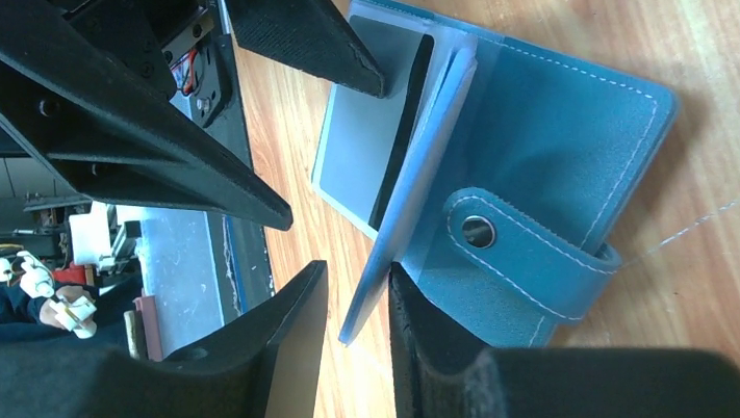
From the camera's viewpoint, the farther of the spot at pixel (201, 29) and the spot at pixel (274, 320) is the spot at pixel (201, 29).
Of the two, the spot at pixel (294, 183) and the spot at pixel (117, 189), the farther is the spot at pixel (294, 183).
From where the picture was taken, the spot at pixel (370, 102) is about 0.195 m away.
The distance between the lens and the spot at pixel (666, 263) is 0.116 m.
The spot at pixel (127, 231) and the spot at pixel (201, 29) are 0.654 m apart.
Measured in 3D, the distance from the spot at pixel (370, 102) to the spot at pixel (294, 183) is 0.110 m.
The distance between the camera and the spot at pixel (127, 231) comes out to 0.752 m.
